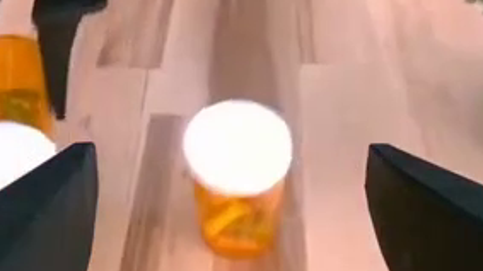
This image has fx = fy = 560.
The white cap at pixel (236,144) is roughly 4.4 centimetres across.
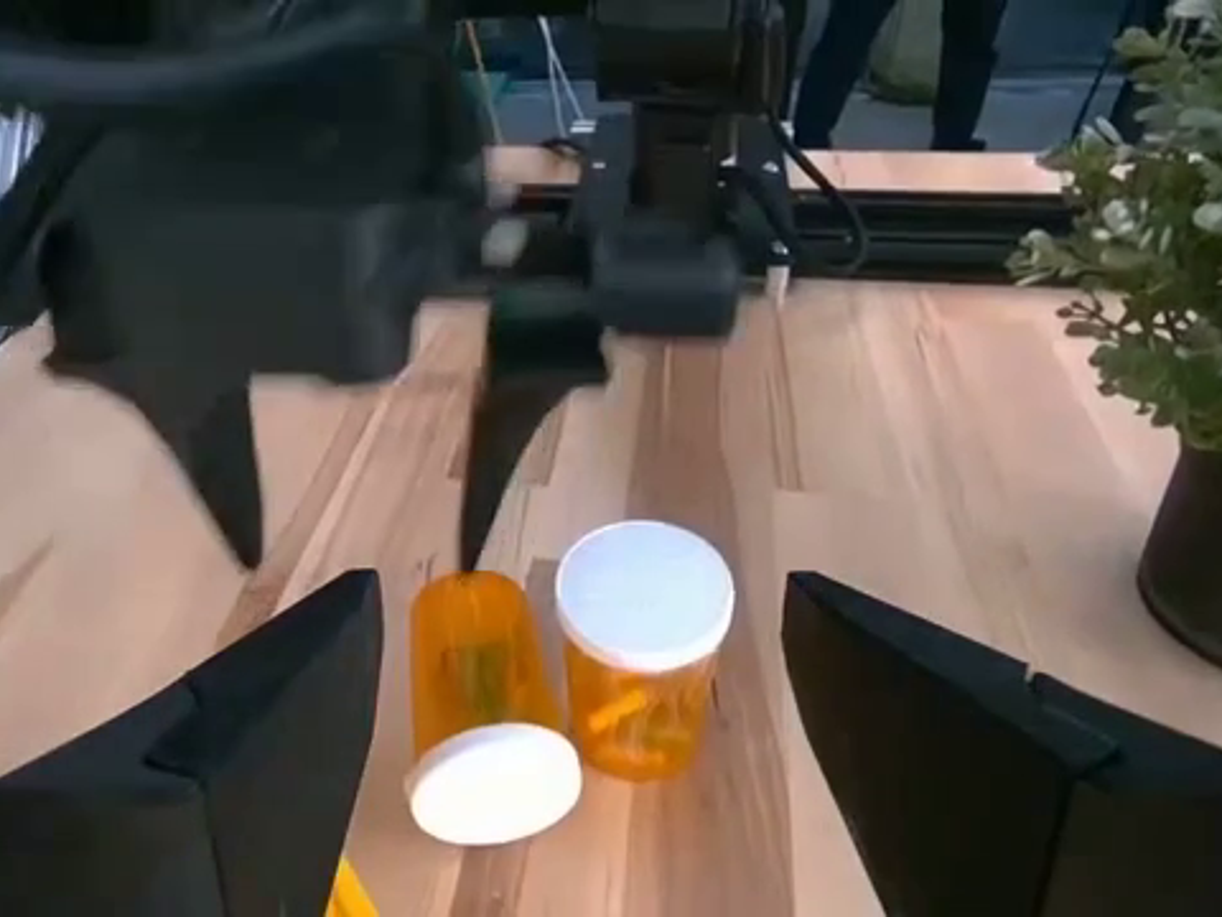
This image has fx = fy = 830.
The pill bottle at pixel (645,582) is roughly 3.7 centimetres across.
